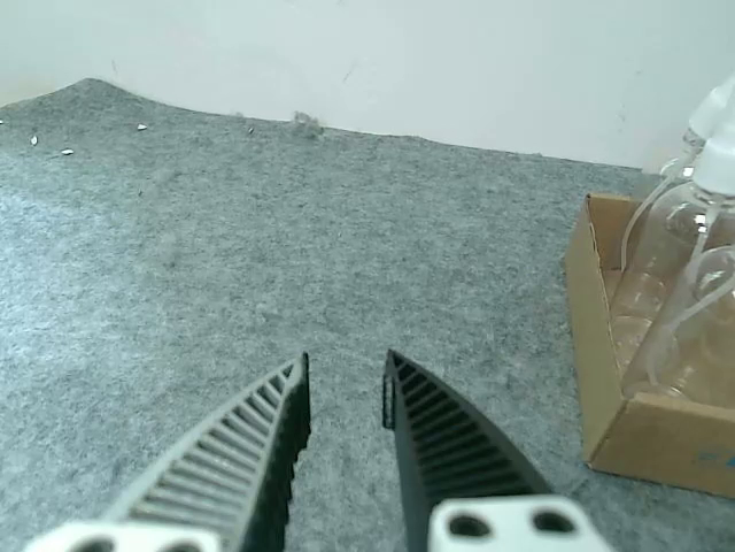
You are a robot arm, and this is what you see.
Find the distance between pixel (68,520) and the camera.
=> About 219 millimetres from the camera.
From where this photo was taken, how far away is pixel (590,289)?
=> Roughly 274 millimetres.
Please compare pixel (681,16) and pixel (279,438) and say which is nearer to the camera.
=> Pixel (279,438) is closer to the camera.
